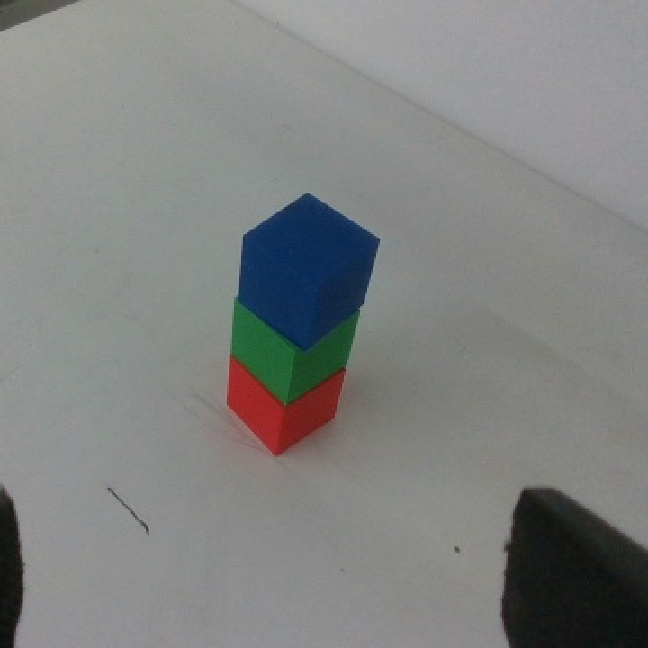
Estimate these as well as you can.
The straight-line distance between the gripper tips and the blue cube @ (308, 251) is 0.303m.
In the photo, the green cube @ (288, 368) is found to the right of the gripper.
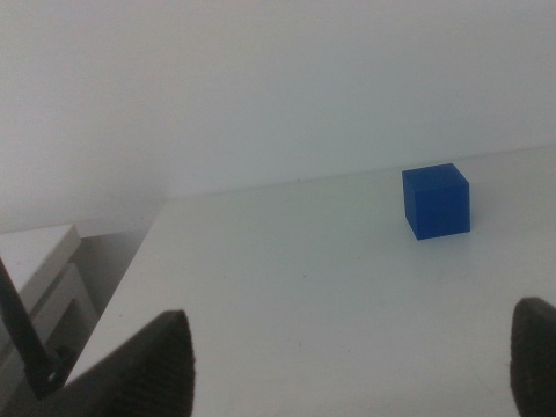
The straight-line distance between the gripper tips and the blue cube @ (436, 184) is 0.367m.
